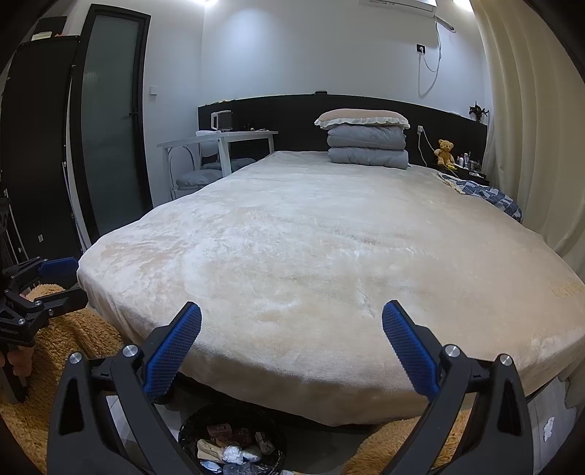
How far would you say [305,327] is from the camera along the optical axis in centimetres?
27.2

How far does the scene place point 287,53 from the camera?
5.324 feet

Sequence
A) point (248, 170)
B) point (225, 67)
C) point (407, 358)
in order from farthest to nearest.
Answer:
point (225, 67)
point (248, 170)
point (407, 358)

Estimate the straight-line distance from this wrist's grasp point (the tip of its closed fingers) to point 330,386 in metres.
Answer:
0.17

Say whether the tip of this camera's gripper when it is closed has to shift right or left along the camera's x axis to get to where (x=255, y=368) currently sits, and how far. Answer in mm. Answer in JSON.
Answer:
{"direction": "left", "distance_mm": 44}

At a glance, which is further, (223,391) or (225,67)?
(225,67)

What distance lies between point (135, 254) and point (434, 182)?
4.731 ft

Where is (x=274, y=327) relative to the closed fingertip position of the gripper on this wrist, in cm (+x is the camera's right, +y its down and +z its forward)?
(-2.1, 7.2, 14.4)

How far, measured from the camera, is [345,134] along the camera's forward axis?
1.43 meters

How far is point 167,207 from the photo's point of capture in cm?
61.7

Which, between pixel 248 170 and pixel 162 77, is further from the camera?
pixel 162 77

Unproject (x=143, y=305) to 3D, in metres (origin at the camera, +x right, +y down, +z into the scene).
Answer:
(-0.233, 0.101, 0.294)

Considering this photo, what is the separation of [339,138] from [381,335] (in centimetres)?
149.6

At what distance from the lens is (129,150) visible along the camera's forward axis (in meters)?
1.34

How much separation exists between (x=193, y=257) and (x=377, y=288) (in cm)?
32.7

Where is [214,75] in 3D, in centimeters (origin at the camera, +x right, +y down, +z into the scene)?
(-82.8, -183.0, 185.8)

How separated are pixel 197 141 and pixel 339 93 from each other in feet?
4.51

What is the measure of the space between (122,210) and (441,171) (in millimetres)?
2667

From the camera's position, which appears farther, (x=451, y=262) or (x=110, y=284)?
(x=451, y=262)

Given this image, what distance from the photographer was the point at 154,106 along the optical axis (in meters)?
1.44

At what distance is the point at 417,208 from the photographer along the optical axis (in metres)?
0.61

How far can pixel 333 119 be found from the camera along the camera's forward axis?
4.700 feet

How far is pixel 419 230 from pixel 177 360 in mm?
548

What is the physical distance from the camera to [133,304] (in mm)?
293

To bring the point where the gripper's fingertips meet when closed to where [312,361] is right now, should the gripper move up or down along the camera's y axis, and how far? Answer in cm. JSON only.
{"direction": "down", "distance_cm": 10.3}

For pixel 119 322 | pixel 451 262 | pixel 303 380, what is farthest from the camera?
pixel 451 262

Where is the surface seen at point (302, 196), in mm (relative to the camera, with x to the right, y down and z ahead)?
(42, -148, 705)
